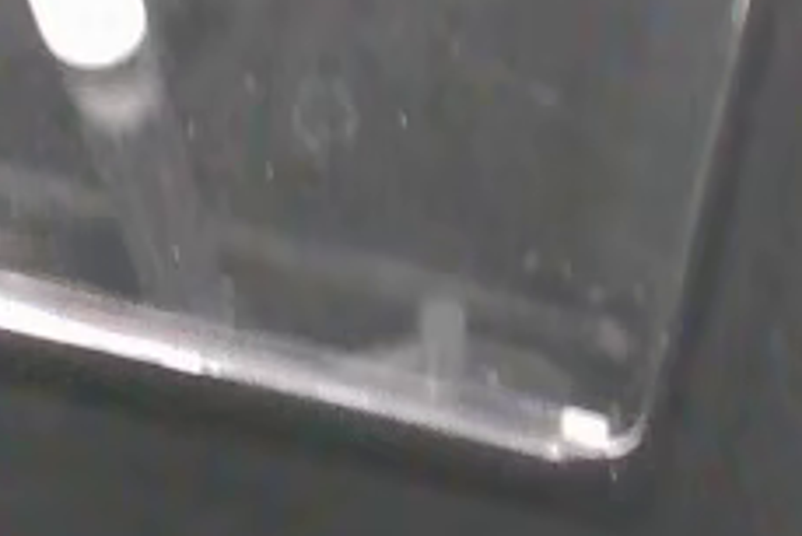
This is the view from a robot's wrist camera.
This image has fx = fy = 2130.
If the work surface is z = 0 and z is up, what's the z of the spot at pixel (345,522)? About 0.0 centimetres
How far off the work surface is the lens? About 31.8 centimetres
